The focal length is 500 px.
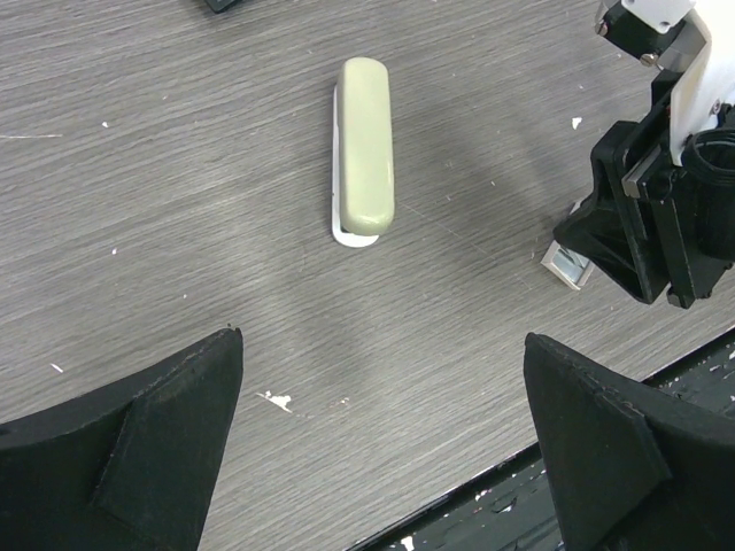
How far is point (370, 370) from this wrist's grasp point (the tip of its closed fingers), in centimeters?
16.5

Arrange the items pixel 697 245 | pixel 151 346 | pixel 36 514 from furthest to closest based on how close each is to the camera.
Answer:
pixel 151 346, pixel 697 245, pixel 36 514

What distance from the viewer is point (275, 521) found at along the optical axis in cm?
29.1

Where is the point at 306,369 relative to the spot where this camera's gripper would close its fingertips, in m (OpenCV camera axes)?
(-0.041, 0.038, 0.152)

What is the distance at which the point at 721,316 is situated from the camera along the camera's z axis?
1.203 feet

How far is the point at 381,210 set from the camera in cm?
26.1

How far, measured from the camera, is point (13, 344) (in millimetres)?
271

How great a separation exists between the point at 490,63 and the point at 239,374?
28.8 centimetres

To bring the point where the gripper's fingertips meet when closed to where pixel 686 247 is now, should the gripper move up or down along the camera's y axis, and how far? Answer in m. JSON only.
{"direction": "up", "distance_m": 0.031}

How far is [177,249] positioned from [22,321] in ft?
0.288

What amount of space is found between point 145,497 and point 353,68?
0.247 metres

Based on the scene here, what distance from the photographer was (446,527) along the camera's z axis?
0.311 metres

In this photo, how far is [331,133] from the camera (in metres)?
0.314

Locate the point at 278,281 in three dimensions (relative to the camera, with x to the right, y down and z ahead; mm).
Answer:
(-53, 4, 301)

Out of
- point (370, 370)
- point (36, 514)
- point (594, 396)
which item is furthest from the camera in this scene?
point (370, 370)

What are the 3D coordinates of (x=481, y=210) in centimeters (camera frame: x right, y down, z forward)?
(7.7, -4.4, 33.1)

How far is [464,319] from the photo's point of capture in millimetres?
323

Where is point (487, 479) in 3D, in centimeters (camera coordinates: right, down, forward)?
(7.9, 13.4, 32.1)

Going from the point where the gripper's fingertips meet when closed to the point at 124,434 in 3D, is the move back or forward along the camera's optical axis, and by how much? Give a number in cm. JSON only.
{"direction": "back", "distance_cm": 6.5}

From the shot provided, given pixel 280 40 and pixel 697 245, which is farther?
pixel 280 40

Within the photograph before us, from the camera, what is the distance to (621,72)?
362mm

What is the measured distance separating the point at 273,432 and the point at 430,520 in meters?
0.115

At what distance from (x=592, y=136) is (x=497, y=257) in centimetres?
11.9

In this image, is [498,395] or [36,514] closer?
[36,514]

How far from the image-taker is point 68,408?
0.088 m

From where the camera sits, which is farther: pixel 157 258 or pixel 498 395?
pixel 498 395

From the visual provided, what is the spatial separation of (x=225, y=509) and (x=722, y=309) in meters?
0.381
